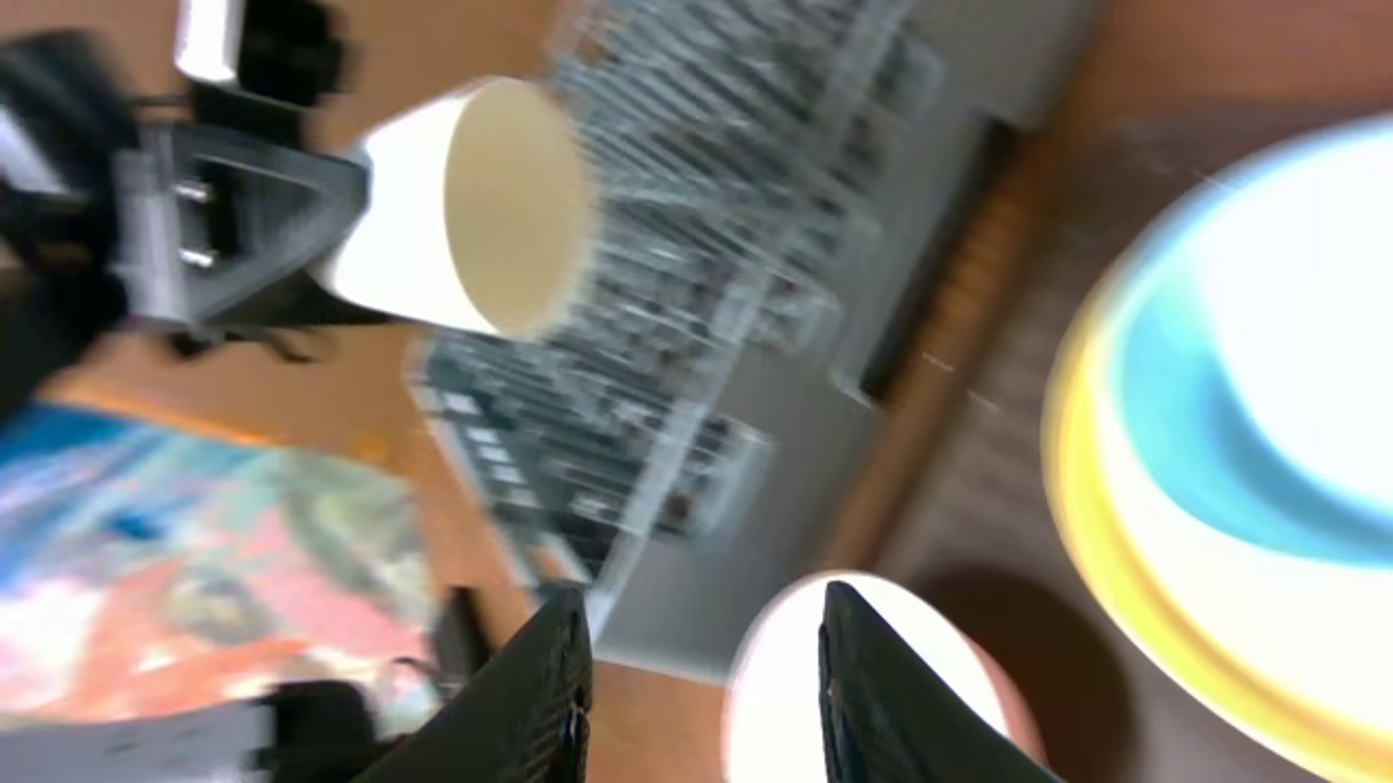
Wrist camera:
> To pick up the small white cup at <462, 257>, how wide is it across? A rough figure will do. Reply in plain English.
The physical width of the small white cup at <462, 257> comes out to 7 cm.
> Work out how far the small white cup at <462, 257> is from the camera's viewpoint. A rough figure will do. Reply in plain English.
From where the picture was taken, the small white cup at <462, 257> is about 21 cm away.
